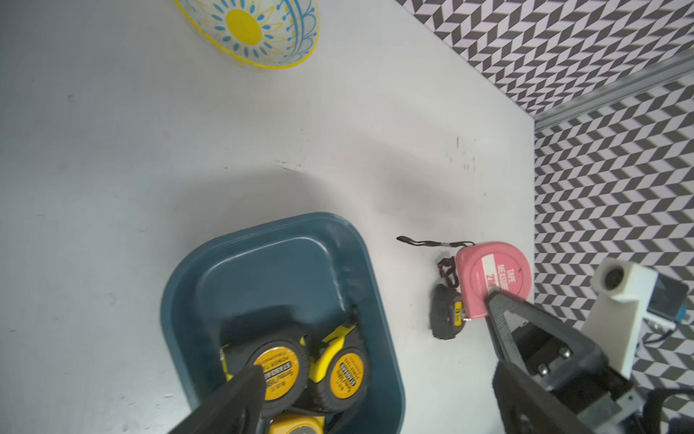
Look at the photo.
<question>How far from the tips of my gripper is the tape measure at (275, 351) (cm)?</question>
<answer>15.8 cm</answer>
